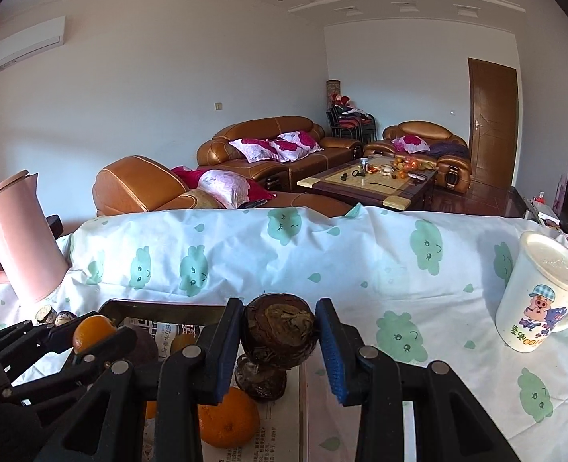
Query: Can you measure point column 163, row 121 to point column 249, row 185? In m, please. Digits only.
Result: 1.502
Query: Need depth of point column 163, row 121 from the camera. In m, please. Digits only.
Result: 2.146
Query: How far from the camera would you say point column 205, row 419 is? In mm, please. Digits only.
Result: 112
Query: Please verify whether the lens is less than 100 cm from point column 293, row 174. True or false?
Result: false
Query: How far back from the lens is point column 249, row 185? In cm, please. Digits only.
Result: 148.9
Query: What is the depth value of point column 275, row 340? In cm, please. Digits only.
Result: 9.9
